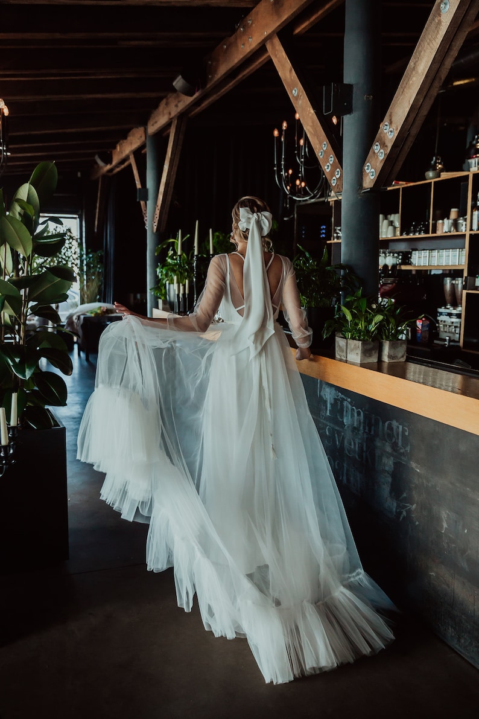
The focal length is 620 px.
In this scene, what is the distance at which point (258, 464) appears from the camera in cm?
263

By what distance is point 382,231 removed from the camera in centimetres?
645

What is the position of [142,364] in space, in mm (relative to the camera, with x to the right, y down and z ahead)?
(-456, 23, 2908)

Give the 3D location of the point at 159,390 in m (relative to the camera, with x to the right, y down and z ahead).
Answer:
(-0.38, 0.14, 2.90)

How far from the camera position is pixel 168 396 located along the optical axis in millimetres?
2908

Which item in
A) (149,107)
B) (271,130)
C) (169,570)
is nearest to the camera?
(169,570)

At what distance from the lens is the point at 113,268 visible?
11672mm

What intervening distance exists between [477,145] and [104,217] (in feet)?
28.6

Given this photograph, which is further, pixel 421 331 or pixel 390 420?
pixel 421 331

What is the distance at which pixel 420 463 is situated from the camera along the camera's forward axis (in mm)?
2518

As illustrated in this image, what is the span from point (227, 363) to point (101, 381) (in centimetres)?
66

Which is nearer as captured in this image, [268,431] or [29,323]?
[268,431]

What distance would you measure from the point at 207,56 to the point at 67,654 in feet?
16.4

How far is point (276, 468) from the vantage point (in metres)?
2.66

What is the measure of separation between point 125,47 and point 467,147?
10.6 feet

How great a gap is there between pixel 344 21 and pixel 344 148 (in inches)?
87.7

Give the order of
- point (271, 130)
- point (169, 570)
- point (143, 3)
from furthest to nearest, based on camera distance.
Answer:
point (271, 130)
point (143, 3)
point (169, 570)

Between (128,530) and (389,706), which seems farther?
(128,530)

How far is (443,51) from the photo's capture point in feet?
9.08

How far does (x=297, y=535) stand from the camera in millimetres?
2572

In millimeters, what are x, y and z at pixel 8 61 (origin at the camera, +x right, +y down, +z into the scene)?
(-1951, -2508, 5207)

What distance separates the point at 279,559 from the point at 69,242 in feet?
37.3

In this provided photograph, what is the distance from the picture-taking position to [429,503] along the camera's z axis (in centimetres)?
246
